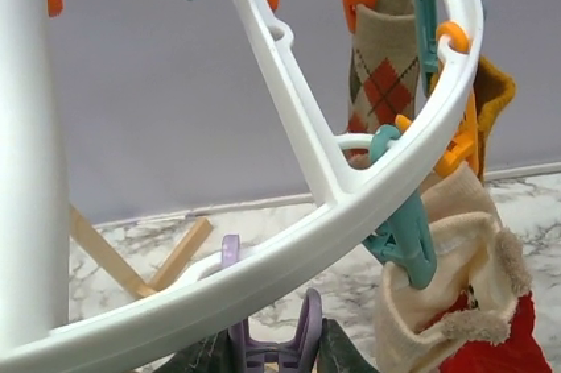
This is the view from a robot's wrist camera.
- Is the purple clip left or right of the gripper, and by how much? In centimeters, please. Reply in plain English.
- The arm's lateral step to align the jaws with the purple clip is 0.6 cm right.
